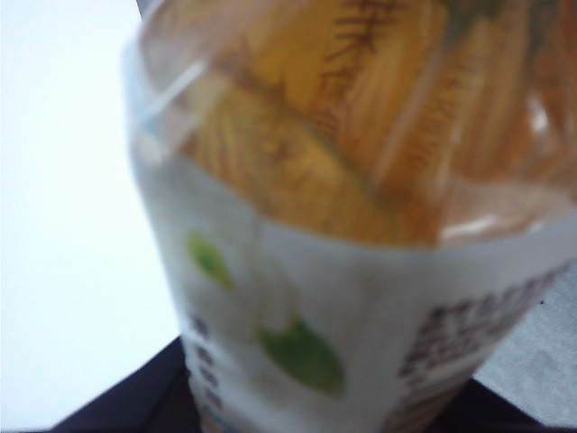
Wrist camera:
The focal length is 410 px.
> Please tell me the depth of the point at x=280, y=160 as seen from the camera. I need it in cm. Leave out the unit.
18.1
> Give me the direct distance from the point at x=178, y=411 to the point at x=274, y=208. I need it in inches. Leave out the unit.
4.0
